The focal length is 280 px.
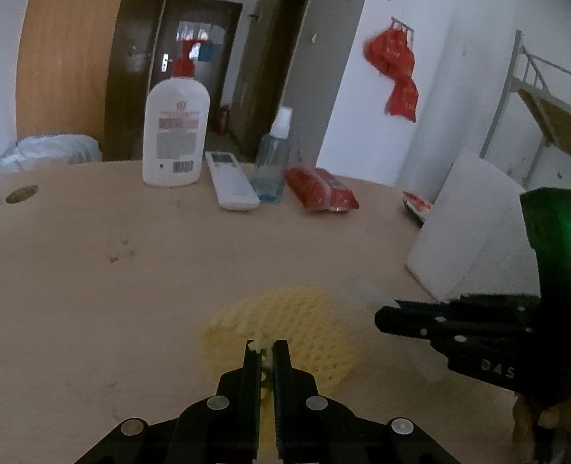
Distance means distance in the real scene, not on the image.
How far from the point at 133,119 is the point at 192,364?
2.69m

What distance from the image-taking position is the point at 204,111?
30.8 cm

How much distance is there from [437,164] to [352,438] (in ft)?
7.84

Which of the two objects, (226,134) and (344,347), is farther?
(226,134)

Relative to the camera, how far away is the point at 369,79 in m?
1.43

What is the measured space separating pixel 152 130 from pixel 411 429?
1.140 feet

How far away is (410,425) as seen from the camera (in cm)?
5.8

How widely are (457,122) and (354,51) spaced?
1.10 meters

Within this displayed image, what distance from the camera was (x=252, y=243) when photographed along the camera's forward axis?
271 mm

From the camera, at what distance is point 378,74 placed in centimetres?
142.8

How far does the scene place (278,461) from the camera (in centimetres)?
10.8

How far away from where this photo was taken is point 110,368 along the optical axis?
4.92 inches

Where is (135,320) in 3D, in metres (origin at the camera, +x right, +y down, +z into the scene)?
(-0.102, 0.057, 0.160)

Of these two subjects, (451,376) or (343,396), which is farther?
(451,376)

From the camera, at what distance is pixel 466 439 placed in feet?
0.43

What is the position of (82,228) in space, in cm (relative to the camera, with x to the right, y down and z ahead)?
(-20.2, -1.2, 22.4)

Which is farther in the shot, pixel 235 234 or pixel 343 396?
pixel 235 234

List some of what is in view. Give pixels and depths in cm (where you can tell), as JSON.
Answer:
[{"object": "blue spray bottle", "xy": [275, 162], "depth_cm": 33.4}, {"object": "yellow foam net", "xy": [286, 333]}, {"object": "white foam board", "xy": [466, 234], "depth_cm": 23.9}, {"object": "remote", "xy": [230, 180], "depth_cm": 34.8}, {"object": "wooden table", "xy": [83, 288], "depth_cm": 16.8}, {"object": "white pump bottle", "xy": [176, 139], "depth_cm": 30.2}]
